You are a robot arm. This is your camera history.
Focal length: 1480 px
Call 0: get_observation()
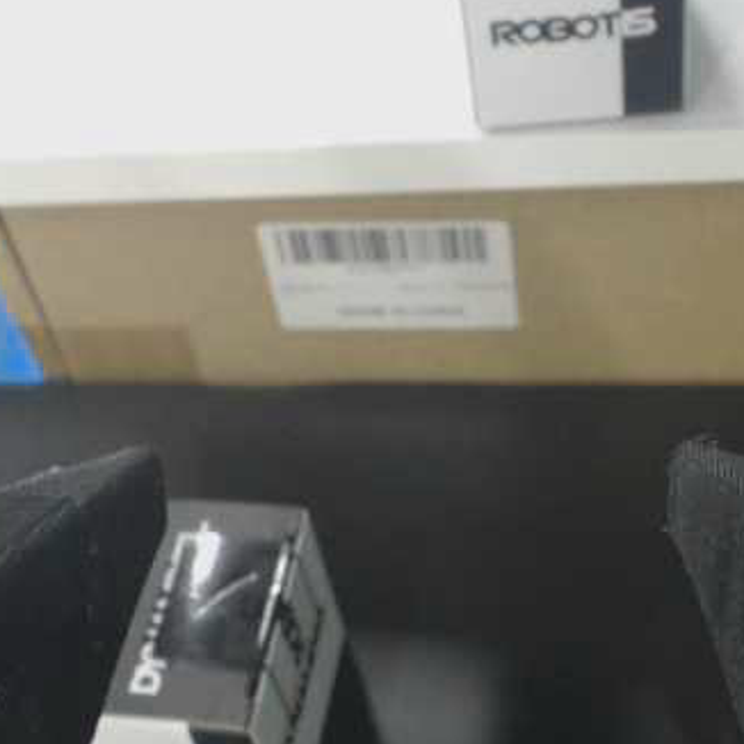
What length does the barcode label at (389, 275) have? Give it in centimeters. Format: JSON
{"result_cm": 7.0}
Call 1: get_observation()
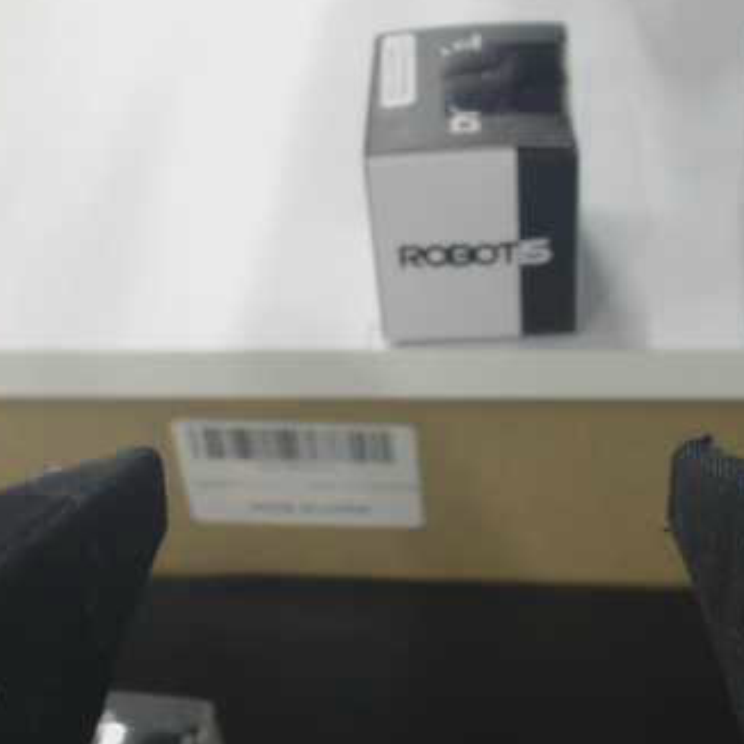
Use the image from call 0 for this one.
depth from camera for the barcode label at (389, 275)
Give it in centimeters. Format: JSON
{"result_cm": 41.1}
